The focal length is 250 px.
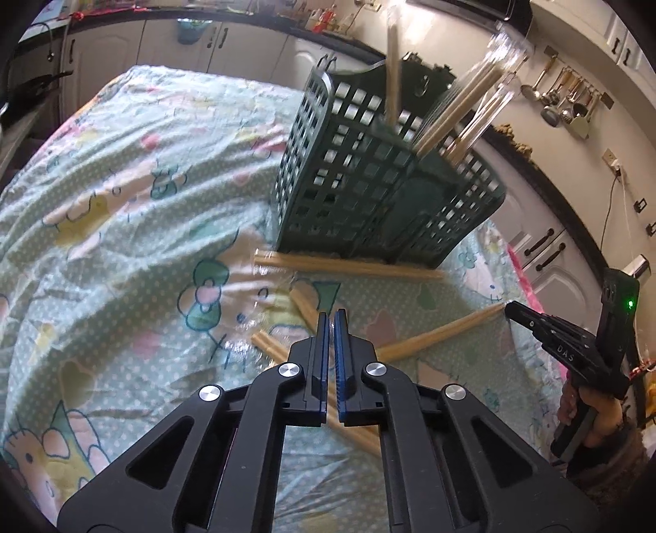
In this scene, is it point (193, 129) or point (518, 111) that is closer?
point (193, 129)

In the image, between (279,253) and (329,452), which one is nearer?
(329,452)

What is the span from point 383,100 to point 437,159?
0.066 metres

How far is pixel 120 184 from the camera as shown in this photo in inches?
5.92

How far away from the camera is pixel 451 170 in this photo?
0.524 ft

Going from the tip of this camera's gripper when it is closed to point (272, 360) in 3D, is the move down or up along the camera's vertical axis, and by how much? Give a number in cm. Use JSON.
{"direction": "down", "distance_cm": 2.1}

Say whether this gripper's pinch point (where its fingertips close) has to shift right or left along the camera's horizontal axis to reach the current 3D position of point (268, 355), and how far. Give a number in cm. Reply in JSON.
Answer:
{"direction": "left", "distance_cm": 3.3}

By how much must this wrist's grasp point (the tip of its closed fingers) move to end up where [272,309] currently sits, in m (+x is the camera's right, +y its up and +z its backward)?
(-0.034, 0.005, -0.024)

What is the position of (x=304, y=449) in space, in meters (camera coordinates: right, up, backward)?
(-0.012, -0.100, -0.107)

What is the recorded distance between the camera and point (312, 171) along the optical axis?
0.136 m

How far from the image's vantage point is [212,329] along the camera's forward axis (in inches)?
5.07

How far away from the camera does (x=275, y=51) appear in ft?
3.528

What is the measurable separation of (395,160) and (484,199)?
0.102 m

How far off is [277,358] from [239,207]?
12.4cm

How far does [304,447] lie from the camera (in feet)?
0.354

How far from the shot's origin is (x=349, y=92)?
0.525ft

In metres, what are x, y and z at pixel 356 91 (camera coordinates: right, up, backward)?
(0.022, 0.129, -0.160)

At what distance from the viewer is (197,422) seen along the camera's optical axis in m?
0.050

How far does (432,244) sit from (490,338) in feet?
0.422

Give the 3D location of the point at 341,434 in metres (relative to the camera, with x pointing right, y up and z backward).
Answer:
(0.008, -0.098, -0.119)

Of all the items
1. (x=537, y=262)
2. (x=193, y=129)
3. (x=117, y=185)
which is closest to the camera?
(x=117, y=185)

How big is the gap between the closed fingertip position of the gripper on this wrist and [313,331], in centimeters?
2.8

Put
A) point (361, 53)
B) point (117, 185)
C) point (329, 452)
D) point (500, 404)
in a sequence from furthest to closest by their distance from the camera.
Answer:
point (361, 53)
point (500, 404)
point (117, 185)
point (329, 452)

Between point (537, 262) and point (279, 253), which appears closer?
point (279, 253)

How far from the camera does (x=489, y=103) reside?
177 mm

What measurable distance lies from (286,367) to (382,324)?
118 mm

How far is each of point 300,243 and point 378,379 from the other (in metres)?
0.126
